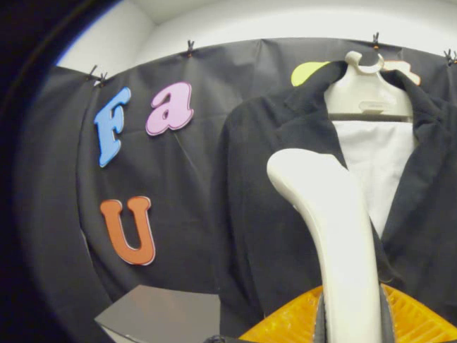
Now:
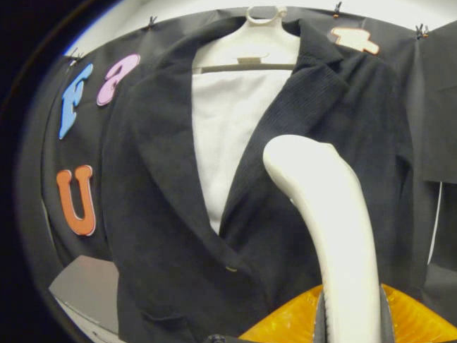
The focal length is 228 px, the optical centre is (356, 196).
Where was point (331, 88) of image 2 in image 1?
[444, 139]
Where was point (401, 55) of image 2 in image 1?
[439, 83]
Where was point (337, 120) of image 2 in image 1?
[451, 164]
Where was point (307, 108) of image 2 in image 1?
[435, 157]
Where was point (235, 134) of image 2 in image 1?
[383, 177]
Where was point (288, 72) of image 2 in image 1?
[409, 125]
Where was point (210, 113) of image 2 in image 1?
[357, 159]
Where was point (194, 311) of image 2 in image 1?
hidden
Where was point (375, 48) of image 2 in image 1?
[417, 79]
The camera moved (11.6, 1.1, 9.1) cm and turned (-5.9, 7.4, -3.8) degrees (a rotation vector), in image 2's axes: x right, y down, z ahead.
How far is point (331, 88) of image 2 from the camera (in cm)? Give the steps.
Match in image 1: (444, 139)
Lens distortion: too large to triangulate
Depth: about 20.6 cm
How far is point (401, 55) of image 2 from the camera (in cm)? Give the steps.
Match in image 1: (439, 83)
Lens distortion: too large to triangulate
Depth: about 75.7 cm
